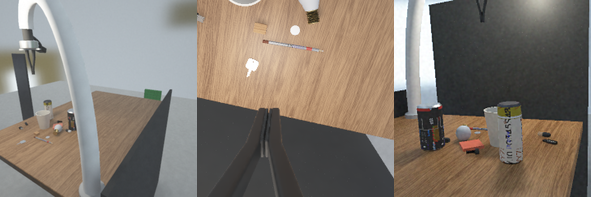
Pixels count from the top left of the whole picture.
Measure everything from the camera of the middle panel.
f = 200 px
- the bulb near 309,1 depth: 36.5cm
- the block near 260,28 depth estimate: 40.7cm
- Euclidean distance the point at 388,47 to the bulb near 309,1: 21.4cm
